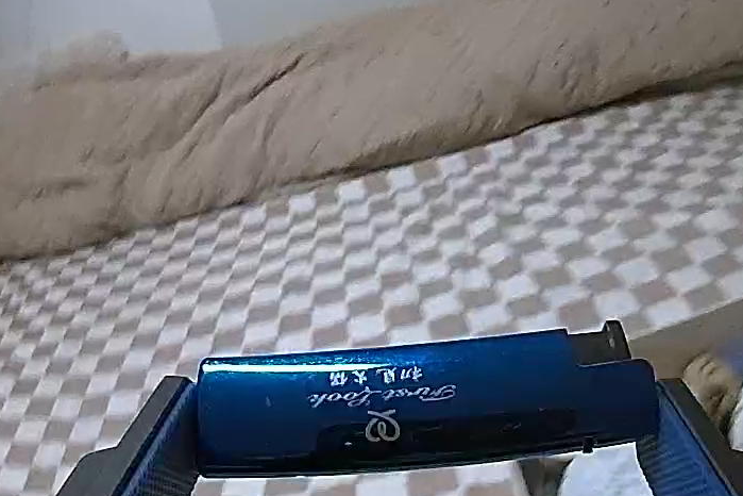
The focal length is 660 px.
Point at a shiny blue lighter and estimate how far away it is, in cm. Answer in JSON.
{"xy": [552, 390], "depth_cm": 10.2}
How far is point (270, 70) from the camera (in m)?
1.101
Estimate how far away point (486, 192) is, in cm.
88.4
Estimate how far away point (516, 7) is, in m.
1.048
